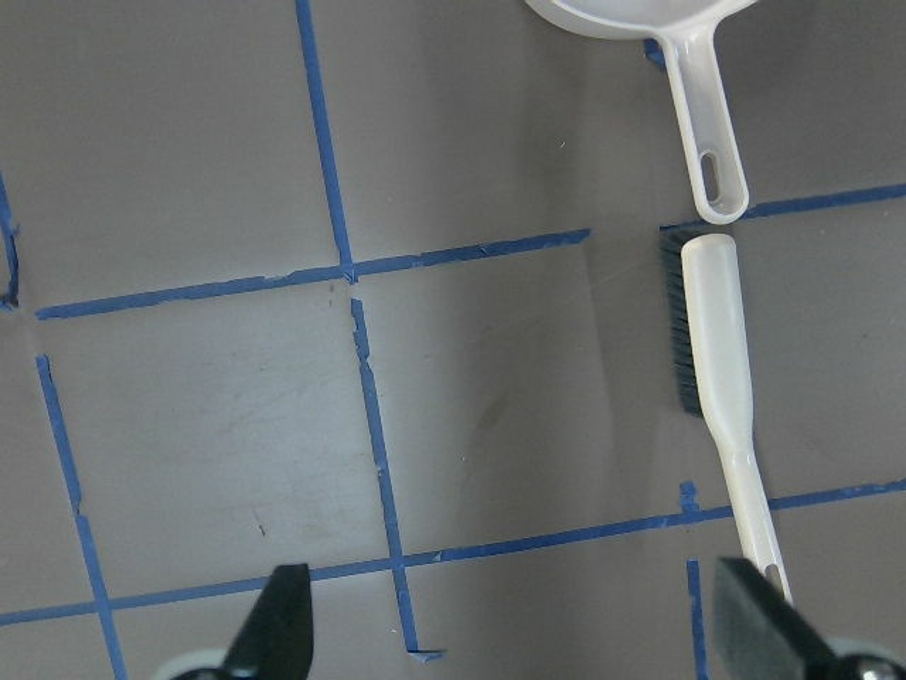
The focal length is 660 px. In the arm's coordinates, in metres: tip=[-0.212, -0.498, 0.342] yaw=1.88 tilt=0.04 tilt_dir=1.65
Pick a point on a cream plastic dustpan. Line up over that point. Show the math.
Cream plastic dustpan: at (681, 24)
Spot straight below the gripper: (456, 361)
Gap right in the picture ≈ 0.166 m
Gap up in the picture ≈ 0.242 m
Picture right, in the arm's axes = (cos(yaw), sin(yaw)) = (cos(1.88), sin(1.88)) = (-0.304, 0.953)
Picture up, in the arm's axes = (-sin(yaw), cos(yaw)) = (-0.953, -0.304)
Move = gap right × picture right + gap up × picture up = 0.166 × (-0.304, 0.953) + 0.242 × (-0.953, -0.304) = (-0.281, 0.085) m
Target = tip + move = (-0.212, -0.498) + (-0.281, 0.085) = (-0.493, -0.413) m
Distance to move = √((-0.281)² + 0.085²) = 0.294 m
Lined up before the move (within 0.02 m)? 0.294 ≥ 0.02, so no
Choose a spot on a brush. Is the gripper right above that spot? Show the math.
Brush: at (700, 261)
Spot straight below the gripper: (456, 361)
Gap right in the picture ≈ 0.168 m
Gap up in the picture ≈ 0.073 m
Picture right, in the arm's axes = (cos(yaw), sin(yaw)) = (cos(1.88), sin(1.88)) = (-0.304, 0.953)
Picture up, in the arm's axes = (-sin(yaw), cos(yaw)) = (-0.953, -0.304)
Move = gap right × picture right + gap up × picture up = 0.168 × (-0.304, 0.953) + 0.073 × (-0.953, -0.304) = (-0.121, 0.138) m
Target = tip + move = (-0.212, -0.498) + (-0.121, 0.138) = (-0.333, -0.360) m
Distance to move = √((-0.121)² + 0.138²) = 0.184 m
Lined up (within 0.02 m)? 0.184 ≥ 0.02, so no
